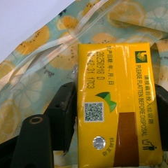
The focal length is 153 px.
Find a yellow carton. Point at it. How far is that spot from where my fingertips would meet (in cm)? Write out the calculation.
Where the fingertips would meet: at (109, 94), depth ≈ 11.4 cm
Yellow carton: at (116, 101), depth ≈ 8.1 cm
Forward = object depth - fingertip depth = 8.1 - 11.4 = -3.3 cm
Right of the fingertips ≈ 0.1 cm
Down from the fingertips ≈ 0.2 cm
Distance = sqrt(forward^2 + right^2 + down^2) = sqrt((-3.3)^2 + 0.1^2 + 0.2^2) = 3.3 cm
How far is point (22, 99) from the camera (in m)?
0.16
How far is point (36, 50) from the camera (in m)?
0.17
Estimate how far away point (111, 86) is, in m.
0.08
